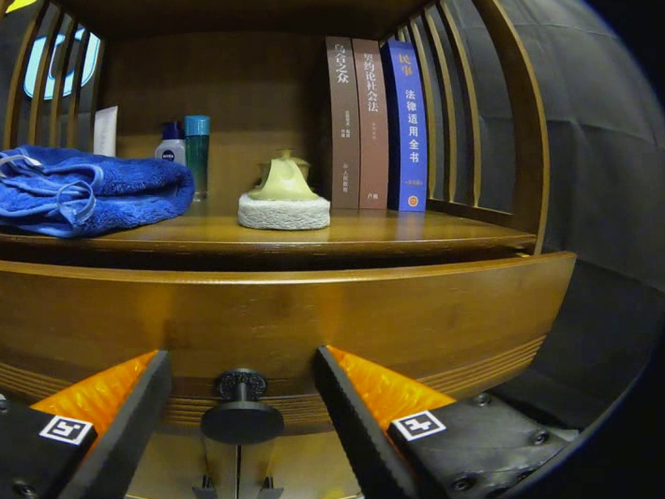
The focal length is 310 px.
How far is point <474, 153> from me, looking through this camera? In cm, please. Round it. Reply in plain English.
In camera coordinates, point <474, 153> has a depth of 32 centimeters.

Can you see whether the folded blue towel at <77, 190> or point <74, 409> is farther from the camera? Reply in plain English.
Between the folded blue towel at <77, 190> and point <74, 409>, the greater distance from the camera belongs to the folded blue towel at <77, 190>.

how far away is point <74, 409> from the folded blue towel at <77, 190>
In cm, please. Round it. Reply in plain English.
Taking depth into account, the folded blue towel at <77, 190> and point <74, 409> are 17 centimeters apart.

dist point <56, 250> to point <165, 257>? In cm, please. Round it. Reply in plain English.
Between point <56, 250> and point <165, 257>, the distance is 8 centimeters.

